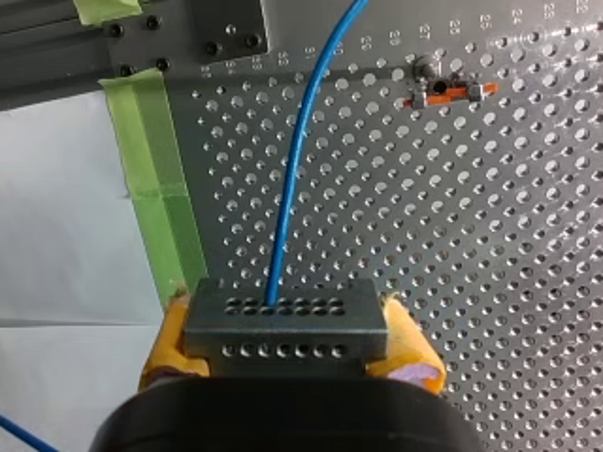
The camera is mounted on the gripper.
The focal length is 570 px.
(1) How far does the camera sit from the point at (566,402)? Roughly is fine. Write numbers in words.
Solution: Four hundred seventy-six millimetres.
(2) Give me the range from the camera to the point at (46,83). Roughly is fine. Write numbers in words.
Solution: Four hundred fifty-three millimetres.
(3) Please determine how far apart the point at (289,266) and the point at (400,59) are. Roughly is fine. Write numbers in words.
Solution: One hundred eighty-two millimetres.
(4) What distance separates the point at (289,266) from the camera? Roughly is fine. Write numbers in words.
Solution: Four hundred seventy-two millimetres.
